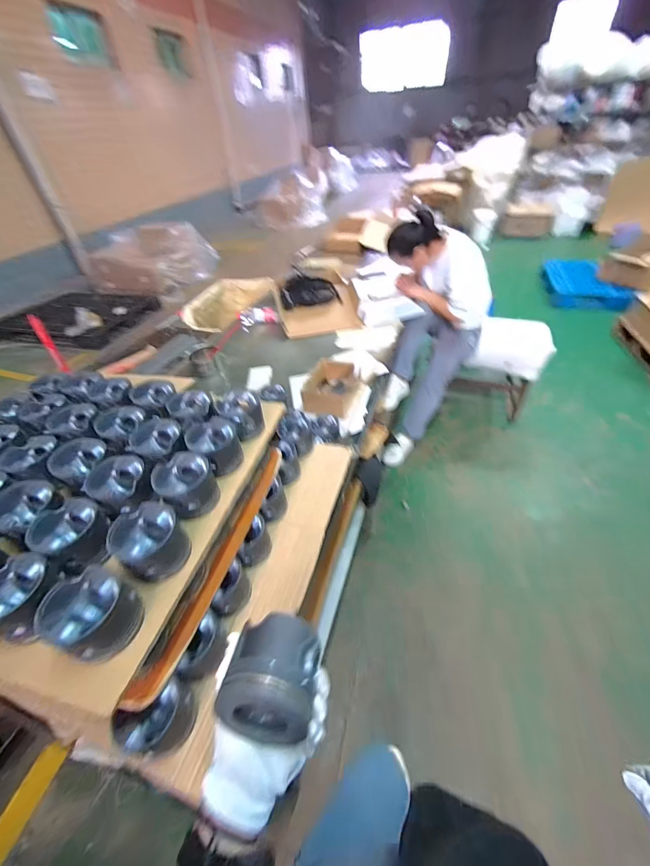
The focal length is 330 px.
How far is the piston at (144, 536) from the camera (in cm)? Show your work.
Edges: (130, 510), (168, 578)
Real size ≈ 11.6 cm
Size in the image = √((168 - 130)² + (578 - 510)²) = 78 px
Depth = focal length × real size / size in the image = 330 × 11.6 / 78 = 49.1 cm
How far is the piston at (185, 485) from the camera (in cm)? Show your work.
Edges: (175, 453), (206, 513)
Real size ≈ 11.5 cm
Size in the image = √((206 - 175)² + (513 - 453)²) = 68 px
Depth = focal length × real size / size in the image = 330 × 11.5 / 68 = 55.8 cm
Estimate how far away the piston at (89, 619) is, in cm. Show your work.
Edges: (49, 591), (133, 639)
Real size ≈ 12.4 cm
Size in the image = √((133 - 49)² + (639 - 591)²) = 97 px
Depth = focal length × real size / size in the image = 330 × 12.4 / 97 = 42.2 cm
